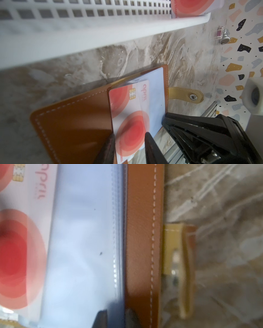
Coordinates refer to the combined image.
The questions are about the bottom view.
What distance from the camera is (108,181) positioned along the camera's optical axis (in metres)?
0.09

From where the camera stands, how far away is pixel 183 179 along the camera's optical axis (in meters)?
0.09

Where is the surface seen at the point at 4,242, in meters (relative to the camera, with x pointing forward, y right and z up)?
(0.110, -0.071, 0.002)

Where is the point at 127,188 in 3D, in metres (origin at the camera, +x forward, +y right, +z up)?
(0.089, -0.002, 0.025)

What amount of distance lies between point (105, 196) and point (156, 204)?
23 mm

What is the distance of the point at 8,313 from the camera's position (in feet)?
0.40

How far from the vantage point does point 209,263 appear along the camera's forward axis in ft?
0.31

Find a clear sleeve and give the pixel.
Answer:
(85, 220)

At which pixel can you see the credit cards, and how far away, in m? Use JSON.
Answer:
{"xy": [16, 227], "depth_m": 0.106}

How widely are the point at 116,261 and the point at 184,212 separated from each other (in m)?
0.04

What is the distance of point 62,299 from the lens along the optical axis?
103mm

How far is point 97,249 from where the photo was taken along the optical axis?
93mm

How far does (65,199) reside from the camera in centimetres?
9.4

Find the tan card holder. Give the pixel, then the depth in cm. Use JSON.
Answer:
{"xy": [141, 214], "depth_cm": 8.9}

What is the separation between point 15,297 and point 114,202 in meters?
0.07

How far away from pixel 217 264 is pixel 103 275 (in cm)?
5.0

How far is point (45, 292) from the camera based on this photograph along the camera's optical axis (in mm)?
105
